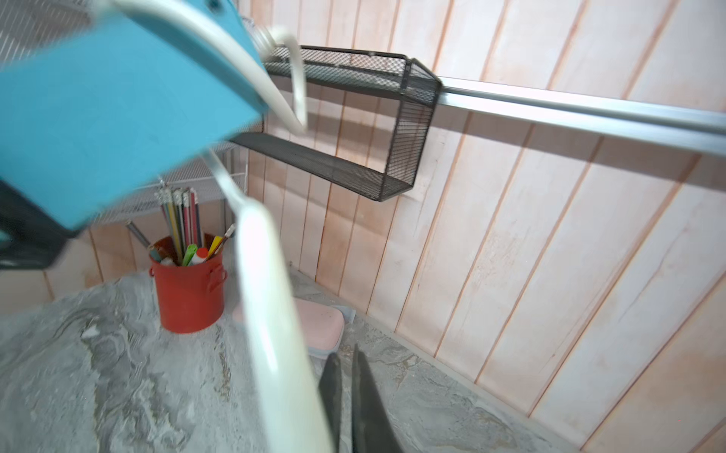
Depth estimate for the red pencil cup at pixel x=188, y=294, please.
14.2 in
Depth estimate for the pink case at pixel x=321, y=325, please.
15.4 in
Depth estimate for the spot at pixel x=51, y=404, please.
11.1 in
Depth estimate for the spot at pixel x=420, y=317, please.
17.8 in
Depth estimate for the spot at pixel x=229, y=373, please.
13.6 in
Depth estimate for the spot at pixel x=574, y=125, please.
10.1 in
